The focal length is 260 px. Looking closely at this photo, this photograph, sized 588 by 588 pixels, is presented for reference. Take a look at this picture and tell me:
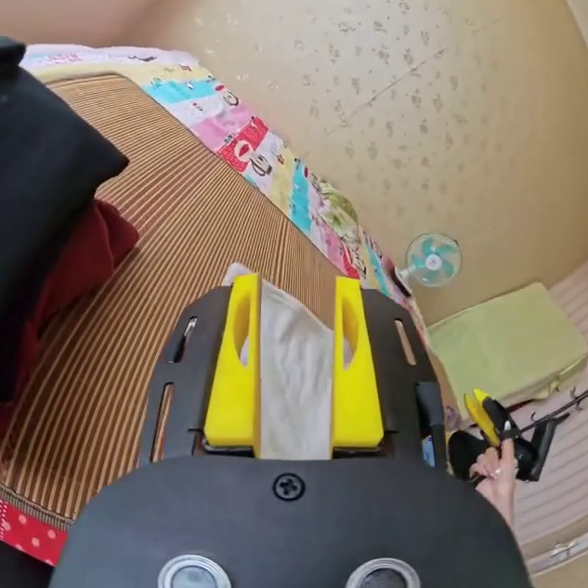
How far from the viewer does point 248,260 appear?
721 mm

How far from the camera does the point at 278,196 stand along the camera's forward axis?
116.6 centimetres

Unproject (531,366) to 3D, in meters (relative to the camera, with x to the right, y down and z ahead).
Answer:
(2.478, 0.790, 1.999)

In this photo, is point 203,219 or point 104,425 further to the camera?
point 203,219

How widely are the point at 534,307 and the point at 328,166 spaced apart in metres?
2.82

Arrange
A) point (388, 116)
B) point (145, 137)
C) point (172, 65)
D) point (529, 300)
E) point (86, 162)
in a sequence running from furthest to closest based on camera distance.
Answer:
point (529, 300) → point (388, 116) → point (172, 65) → point (145, 137) → point (86, 162)

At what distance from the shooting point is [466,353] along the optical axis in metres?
2.54

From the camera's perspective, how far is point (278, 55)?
1.39 m

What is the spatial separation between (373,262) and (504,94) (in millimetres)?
1866

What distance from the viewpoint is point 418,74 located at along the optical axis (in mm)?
1374

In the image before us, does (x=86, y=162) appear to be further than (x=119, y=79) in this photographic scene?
No

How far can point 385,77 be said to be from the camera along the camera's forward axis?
142.7cm

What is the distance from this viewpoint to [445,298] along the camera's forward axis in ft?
8.78

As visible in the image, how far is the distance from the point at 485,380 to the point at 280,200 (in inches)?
107.10

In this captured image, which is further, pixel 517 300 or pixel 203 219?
pixel 517 300

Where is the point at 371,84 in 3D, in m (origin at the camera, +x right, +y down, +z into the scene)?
(0.547, -1.503, 1.477)

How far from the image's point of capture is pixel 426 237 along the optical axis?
76.60 inches

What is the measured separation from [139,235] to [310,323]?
50.3 cm

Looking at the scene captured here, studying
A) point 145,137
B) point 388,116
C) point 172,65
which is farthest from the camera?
point 388,116

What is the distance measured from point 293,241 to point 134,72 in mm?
1043

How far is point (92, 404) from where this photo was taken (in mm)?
271

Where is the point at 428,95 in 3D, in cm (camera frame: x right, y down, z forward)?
(100.4, -148.5, 146.1)

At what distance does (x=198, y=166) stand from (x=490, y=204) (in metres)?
2.49
